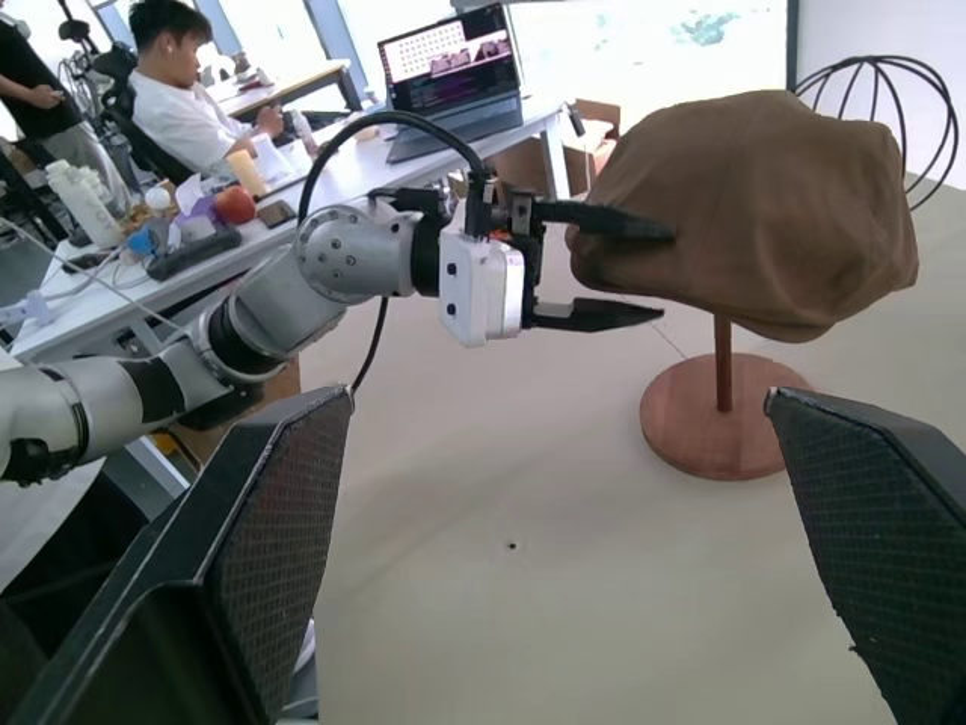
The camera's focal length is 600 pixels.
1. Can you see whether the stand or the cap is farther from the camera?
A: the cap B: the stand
B
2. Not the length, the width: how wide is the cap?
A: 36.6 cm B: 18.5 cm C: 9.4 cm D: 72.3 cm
B
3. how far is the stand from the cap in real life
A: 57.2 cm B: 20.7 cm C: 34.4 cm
B
